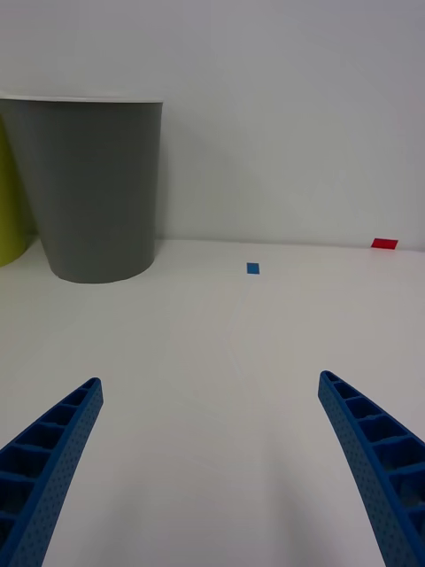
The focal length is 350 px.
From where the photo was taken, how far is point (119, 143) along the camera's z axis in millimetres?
396

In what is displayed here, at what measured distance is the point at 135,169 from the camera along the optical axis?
43.0 cm

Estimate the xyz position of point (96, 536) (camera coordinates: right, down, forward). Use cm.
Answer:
(-6.9, 15.5, 21.3)

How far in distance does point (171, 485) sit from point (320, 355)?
0.208 meters

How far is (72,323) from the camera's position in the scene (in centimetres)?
40.6

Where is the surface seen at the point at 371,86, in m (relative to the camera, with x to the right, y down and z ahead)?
(0.244, -0.300, 0.516)

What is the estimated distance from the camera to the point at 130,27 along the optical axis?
48.3cm

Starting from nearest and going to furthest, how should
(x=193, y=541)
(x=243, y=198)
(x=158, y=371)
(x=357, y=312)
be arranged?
(x=193, y=541) < (x=158, y=371) < (x=357, y=312) < (x=243, y=198)

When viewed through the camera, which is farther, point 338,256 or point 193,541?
point 338,256

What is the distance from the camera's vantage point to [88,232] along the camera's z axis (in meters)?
0.446

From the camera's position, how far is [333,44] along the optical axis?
490 millimetres

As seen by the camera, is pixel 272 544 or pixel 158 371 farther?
pixel 158 371

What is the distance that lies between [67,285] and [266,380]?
1.003 feet

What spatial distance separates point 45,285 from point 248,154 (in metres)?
0.374

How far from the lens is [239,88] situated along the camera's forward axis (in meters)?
0.520

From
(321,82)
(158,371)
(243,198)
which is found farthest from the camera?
(243,198)

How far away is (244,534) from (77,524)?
10.7 centimetres

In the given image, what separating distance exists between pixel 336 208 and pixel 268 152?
0.525ft

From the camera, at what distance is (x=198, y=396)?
318mm

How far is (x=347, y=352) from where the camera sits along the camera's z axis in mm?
383

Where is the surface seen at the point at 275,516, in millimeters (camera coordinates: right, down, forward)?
(44, 153, 228)

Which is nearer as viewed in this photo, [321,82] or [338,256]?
[321,82]
